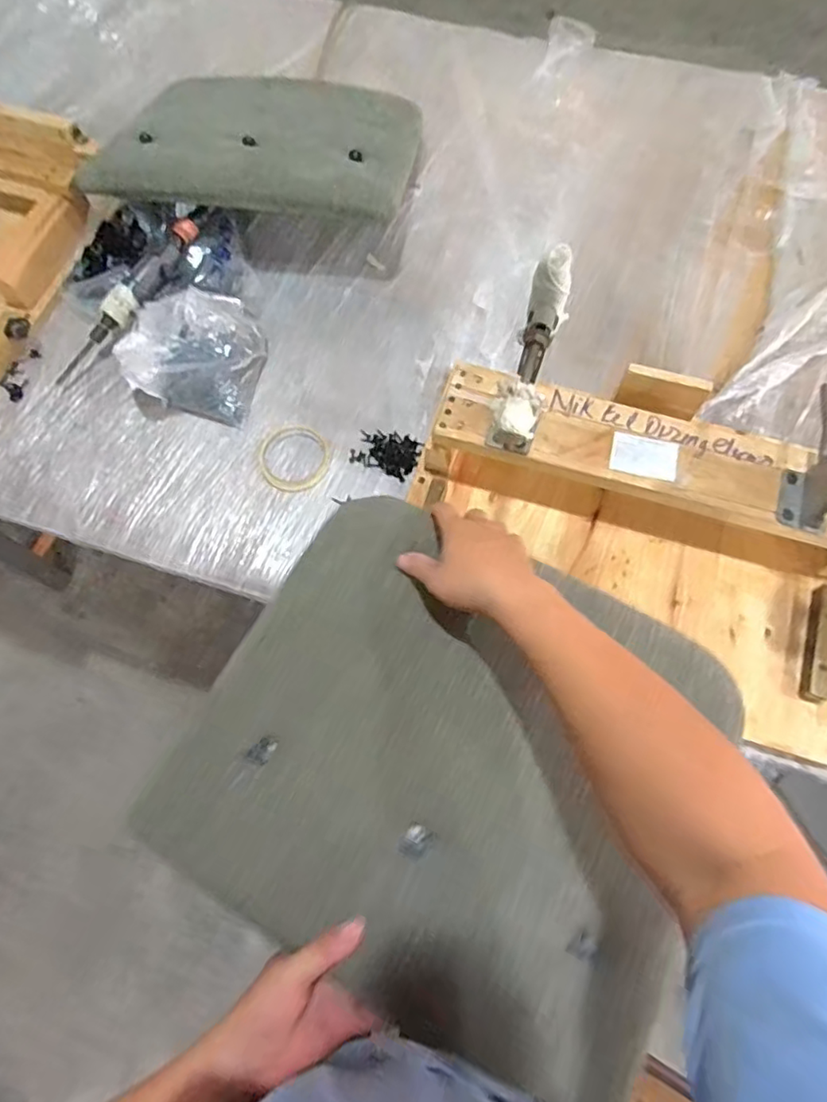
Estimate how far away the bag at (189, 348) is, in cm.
79.6
